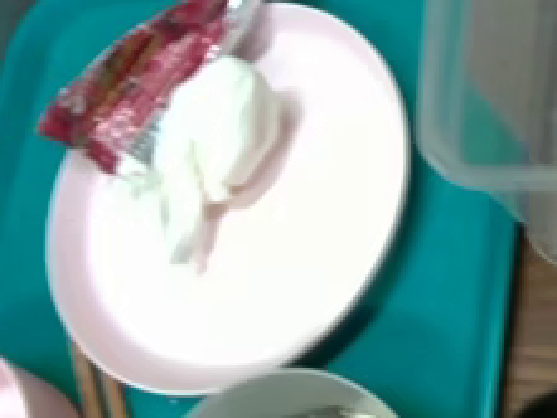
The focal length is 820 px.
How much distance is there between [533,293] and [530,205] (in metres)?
0.053

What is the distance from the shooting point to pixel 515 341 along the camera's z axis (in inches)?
11.93

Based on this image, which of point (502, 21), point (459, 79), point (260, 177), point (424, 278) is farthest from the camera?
point (260, 177)

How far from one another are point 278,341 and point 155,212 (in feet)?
0.326

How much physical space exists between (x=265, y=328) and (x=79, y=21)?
23.7 centimetres

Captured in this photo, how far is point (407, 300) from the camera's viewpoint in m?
0.335

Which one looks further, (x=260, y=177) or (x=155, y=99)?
(x=155, y=99)

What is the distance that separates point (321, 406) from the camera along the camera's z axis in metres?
0.306

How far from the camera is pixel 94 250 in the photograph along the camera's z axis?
1.376ft

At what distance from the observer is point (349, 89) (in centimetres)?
37.0

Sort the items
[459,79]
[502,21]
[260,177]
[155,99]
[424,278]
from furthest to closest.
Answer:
[155,99], [260,177], [424,278], [502,21], [459,79]

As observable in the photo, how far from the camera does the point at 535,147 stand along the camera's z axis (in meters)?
0.314

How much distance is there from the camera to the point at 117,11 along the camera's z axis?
0.494 meters

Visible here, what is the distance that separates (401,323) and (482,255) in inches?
1.71

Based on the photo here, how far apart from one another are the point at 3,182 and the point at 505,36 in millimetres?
300

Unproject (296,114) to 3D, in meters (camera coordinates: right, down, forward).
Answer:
(0.010, -0.043, 0.389)

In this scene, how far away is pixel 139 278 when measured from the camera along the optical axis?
405 mm

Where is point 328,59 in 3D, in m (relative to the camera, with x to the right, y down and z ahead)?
(0.024, -0.067, 0.380)

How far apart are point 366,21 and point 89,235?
0.167 meters

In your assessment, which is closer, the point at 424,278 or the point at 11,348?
the point at 424,278

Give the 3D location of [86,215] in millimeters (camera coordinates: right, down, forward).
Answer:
(-88, 4, 428)

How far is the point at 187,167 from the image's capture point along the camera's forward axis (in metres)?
0.379
